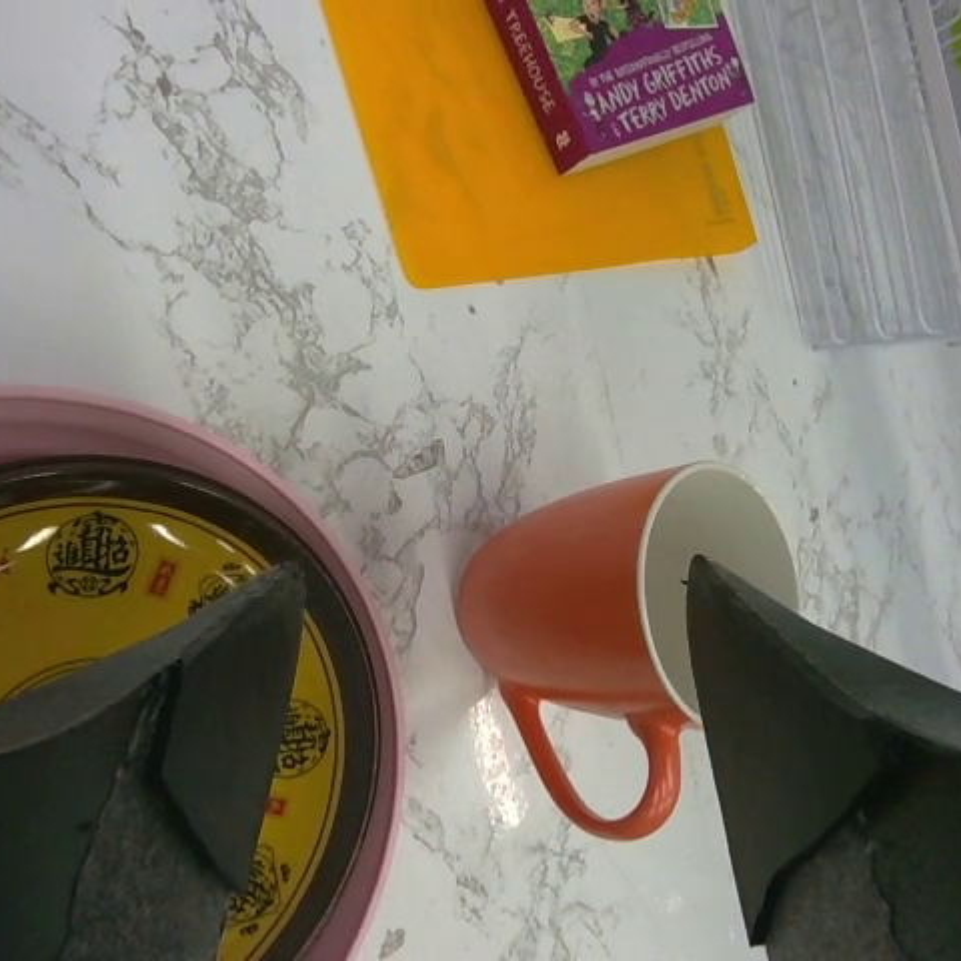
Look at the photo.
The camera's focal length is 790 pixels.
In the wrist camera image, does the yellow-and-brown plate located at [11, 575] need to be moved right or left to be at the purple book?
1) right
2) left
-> 1)
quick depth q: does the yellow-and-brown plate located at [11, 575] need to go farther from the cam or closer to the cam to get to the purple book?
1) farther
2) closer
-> 1)
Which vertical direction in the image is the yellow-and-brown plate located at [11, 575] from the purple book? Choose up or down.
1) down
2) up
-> 1)
